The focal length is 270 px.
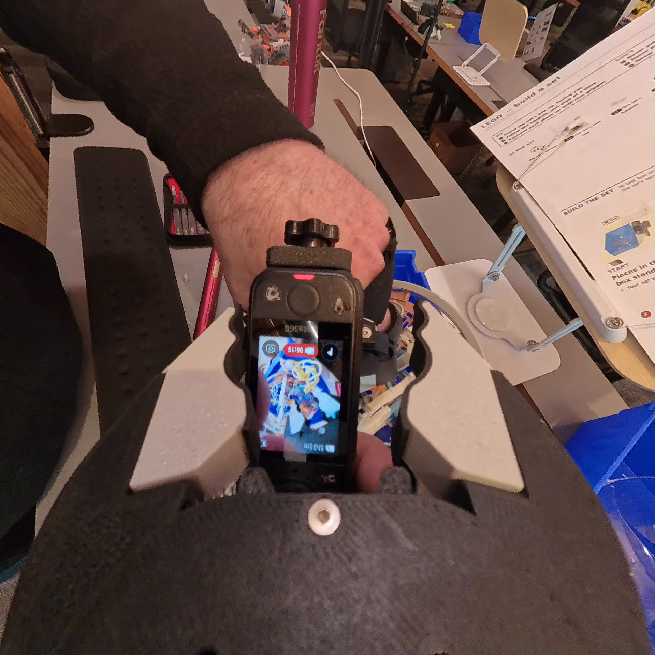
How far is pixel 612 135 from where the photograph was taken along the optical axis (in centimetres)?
29.9

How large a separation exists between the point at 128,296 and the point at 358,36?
9.908 ft

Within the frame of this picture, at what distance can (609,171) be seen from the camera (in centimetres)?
29.1

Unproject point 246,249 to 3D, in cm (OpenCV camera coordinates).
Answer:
(-4.2, -4.0, 14.3)

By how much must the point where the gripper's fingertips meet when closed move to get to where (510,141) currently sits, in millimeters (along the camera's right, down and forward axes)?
(240, -229, 209)

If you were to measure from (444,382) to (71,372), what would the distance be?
36.7cm

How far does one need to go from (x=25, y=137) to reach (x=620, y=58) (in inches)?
42.89

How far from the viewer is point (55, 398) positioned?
0.260 meters

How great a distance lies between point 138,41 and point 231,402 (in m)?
0.186

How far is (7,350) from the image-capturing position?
21.6 centimetres

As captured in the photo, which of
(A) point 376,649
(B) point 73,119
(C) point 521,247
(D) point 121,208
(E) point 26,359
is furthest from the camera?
(C) point 521,247

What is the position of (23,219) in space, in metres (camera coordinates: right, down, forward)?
(-0.827, -0.294, 0.747)

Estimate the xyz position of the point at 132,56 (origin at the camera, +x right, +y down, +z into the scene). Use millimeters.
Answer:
(-98, -137, 138)

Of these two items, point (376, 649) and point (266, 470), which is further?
point (266, 470)

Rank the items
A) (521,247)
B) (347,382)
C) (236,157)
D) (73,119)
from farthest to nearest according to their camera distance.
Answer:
(521,247)
(73,119)
(236,157)
(347,382)

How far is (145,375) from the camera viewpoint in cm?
31.2

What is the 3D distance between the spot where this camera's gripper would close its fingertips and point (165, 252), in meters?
0.354

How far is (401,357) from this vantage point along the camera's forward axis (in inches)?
9.57

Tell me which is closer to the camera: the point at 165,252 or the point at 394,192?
the point at 165,252

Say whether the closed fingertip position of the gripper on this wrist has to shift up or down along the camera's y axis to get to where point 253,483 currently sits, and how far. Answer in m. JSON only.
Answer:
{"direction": "down", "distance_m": 0.047}

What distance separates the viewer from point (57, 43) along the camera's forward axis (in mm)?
154

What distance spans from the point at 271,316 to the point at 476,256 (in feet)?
1.770

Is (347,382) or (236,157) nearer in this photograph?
(347,382)

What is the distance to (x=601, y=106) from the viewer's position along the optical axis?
12.43 inches

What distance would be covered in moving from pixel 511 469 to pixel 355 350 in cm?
5.8

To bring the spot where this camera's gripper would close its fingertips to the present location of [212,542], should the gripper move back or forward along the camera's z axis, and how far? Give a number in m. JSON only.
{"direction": "back", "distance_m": 0.106}

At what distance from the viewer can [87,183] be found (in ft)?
1.355
